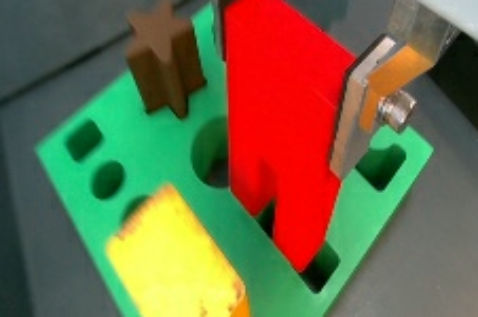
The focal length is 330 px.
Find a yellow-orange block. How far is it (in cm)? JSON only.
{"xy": [191, 299], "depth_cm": 11.7}
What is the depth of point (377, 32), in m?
0.39
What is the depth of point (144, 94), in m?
0.27
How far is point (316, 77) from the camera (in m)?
0.13
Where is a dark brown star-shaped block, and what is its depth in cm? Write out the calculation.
Position in the image: (161, 56)
Edge pixels: (131, 68), (197, 53)
Span in the image = √((197 − 131)² + (68 − 53)²) = 68 px
True span ≈ 5.1 cm
Depth = focal length × true span ÷ span in the image = 330 × 5.1 ÷ 68 = 24.7 cm
